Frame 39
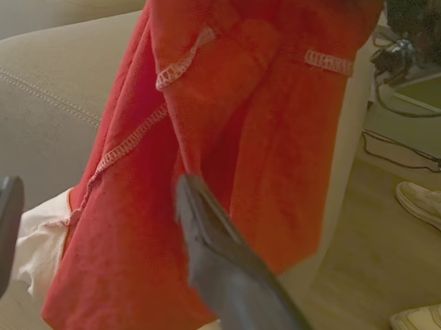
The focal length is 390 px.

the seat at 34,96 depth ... 47.6 cm.
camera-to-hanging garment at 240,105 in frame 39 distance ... 18.0 cm.
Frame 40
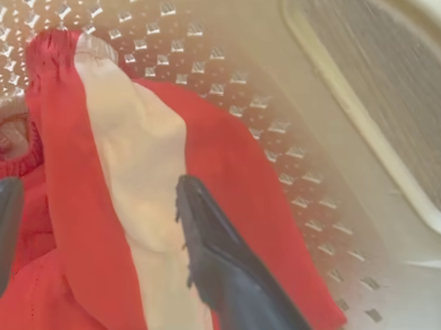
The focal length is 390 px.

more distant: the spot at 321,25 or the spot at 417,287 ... The spot at 321,25.
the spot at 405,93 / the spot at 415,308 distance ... 26.5 cm.
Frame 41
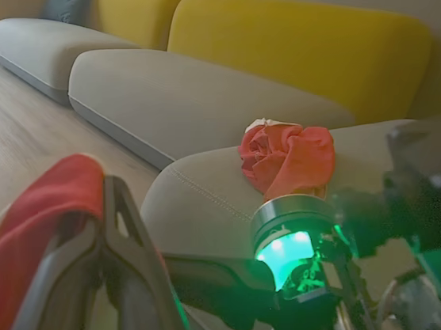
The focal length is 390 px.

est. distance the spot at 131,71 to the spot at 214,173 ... 90.4 cm.
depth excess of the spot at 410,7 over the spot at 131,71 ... 27.3 cm.
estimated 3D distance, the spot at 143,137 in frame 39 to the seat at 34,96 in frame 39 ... 36.5 cm.
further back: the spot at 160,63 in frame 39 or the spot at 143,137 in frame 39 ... The spot at 143,137 in frame 39.
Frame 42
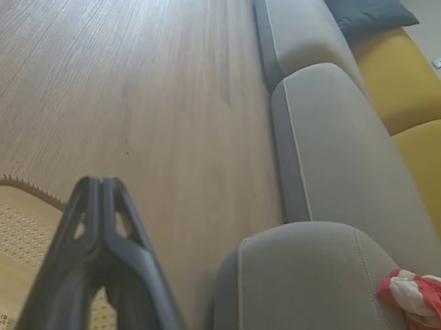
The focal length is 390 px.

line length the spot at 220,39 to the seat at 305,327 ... 139.4 cm.
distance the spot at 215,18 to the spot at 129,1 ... 75.4 cm.
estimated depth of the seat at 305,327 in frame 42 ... 69.0 cm.
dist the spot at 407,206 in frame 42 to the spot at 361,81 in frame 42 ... 95.0 cm.
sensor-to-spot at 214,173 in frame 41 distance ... 74.2 cm.
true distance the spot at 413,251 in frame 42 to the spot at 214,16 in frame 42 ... 125.5 cm.
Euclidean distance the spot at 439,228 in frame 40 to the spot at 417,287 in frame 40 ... 2.9 cm.
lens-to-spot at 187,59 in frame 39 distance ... 16.2 cm.
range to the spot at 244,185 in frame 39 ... 18.3 cm.
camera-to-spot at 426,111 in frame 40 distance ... 39.1 cm.
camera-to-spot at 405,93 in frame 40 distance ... 38.0 cm.
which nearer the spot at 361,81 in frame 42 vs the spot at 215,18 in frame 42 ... The spot at 215,18 in frame 42.
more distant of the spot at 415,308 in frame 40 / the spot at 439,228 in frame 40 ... The spot at 415,308 in frame 40.
